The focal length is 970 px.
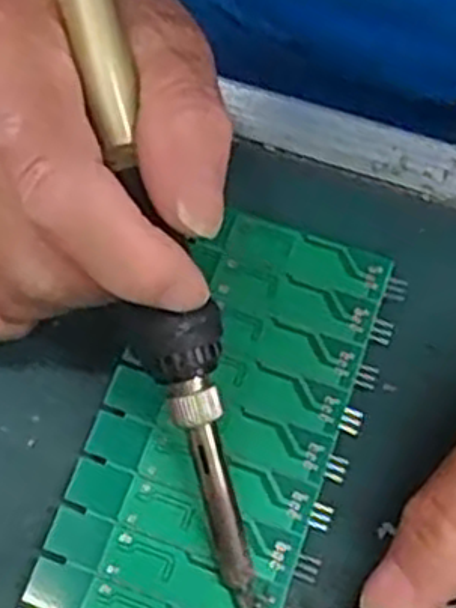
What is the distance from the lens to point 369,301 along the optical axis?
283 mm

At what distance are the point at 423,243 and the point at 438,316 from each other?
0.079 ft

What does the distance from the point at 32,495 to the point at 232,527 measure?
0.205ft

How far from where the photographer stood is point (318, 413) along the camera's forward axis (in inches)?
10.60

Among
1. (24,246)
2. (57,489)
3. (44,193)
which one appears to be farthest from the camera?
(57,489)

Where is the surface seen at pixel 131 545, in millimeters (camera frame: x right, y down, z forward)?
(-25, 63, 253)

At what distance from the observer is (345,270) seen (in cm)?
28.6

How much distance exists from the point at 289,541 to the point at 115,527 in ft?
0.151

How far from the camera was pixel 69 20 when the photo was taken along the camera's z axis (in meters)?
0.225

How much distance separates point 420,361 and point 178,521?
85 millimetres

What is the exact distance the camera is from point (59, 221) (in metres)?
0.204

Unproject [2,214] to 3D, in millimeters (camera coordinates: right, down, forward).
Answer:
(-53, -21, 225)

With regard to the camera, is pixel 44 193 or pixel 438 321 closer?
pixel 44 193

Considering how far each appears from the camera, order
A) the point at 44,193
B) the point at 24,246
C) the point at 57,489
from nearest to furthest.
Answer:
the point at 44,193 < the point at 24,246 < the point at 57,489

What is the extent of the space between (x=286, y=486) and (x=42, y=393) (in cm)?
7.5

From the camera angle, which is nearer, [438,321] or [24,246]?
[24,246]

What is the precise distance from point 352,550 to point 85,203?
0.407ft

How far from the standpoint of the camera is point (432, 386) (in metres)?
0.283

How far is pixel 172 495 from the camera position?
0.848ft

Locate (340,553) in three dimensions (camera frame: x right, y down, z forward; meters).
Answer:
(0.030, 0.067, 0.262)

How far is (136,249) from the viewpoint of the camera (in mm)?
208

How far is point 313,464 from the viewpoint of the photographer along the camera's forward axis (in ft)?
0.866
